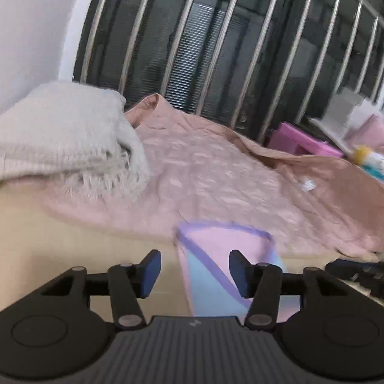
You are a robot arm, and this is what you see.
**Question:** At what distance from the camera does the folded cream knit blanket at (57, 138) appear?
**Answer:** Around 11.4 inches.

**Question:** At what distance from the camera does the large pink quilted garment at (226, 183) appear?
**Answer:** Around 18.3 inches.

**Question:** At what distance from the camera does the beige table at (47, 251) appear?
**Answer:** Around 8.4 inches.

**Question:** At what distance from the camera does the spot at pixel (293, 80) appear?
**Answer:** Around 28.1 inches.

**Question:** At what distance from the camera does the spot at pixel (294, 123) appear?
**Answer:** Around 30.7 inches.

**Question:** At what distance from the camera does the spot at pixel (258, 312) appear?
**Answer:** Around 2.4 inches.

